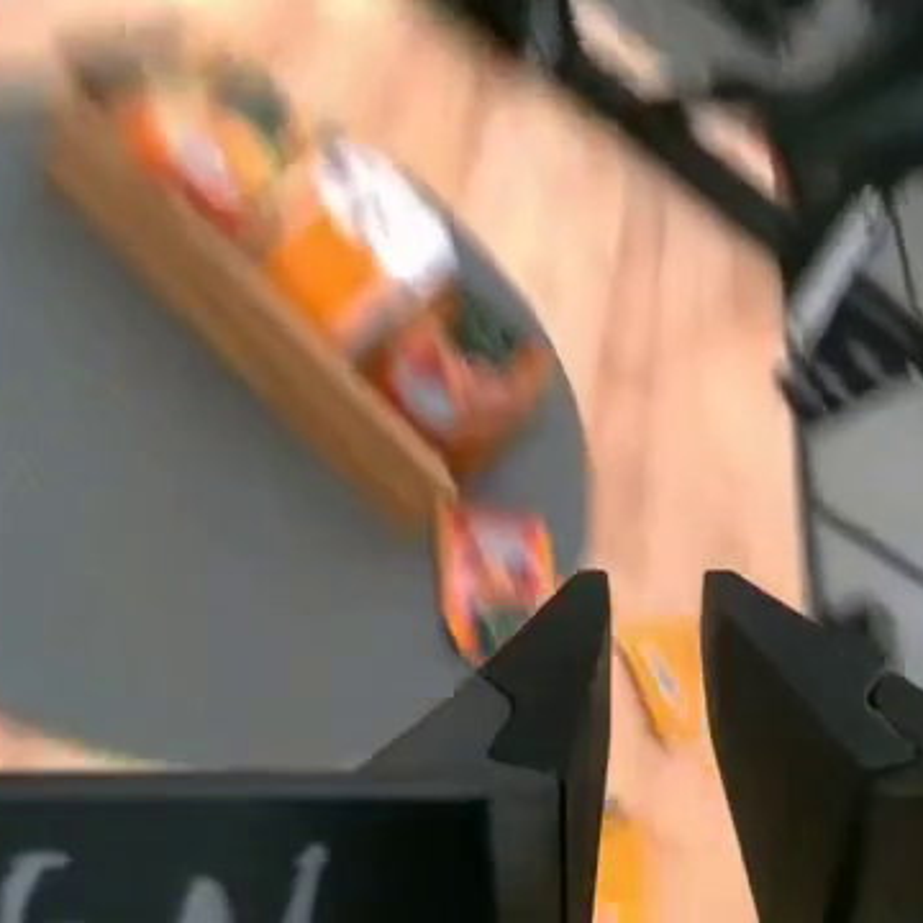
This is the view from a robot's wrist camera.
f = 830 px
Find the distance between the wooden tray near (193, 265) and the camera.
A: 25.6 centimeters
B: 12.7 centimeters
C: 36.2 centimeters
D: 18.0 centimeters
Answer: C
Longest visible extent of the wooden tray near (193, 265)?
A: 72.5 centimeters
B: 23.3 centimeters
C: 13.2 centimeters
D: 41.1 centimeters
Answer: B
